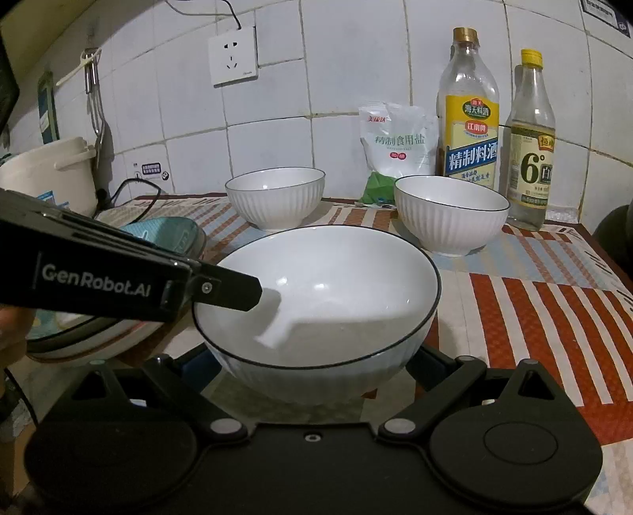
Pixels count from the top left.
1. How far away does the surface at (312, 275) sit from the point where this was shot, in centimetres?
18.1 cm
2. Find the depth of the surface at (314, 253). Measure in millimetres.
179 mm
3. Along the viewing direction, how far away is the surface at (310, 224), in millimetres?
355 mm
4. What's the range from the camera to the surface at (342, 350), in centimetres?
15.0 cm
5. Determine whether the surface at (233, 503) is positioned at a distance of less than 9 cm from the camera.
yes
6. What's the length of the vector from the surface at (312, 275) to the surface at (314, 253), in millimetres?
13 mm
